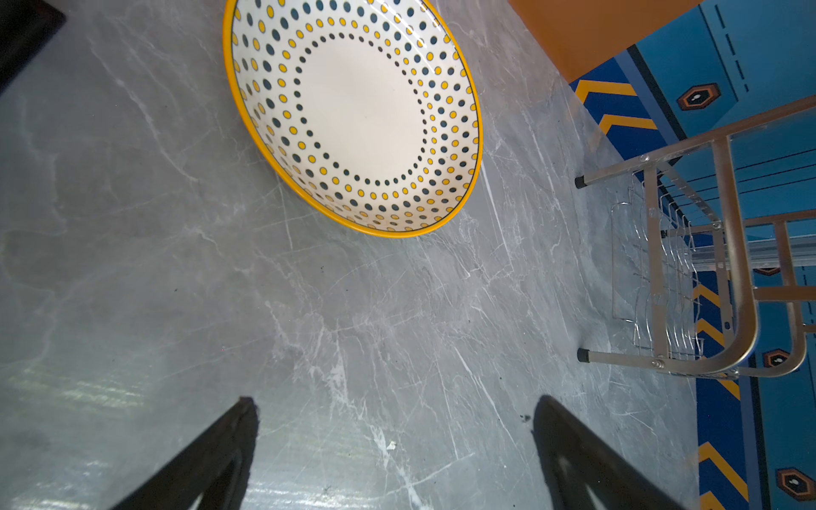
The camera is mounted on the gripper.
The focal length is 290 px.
Q1. how far r the fingers from the yellow-rimmed dotted plate at (x=349, y=75)
Use mm.
A1. 222 millimeters

Q2. Going 100 millimeters along the direction the fingers point: short of the dish rack at (x=655, y=250) still? True or false?
A2. True

Q3. Before grasping the dish rack at (x=655, y=250), does the gripper need to go left? True or false?
A3. False

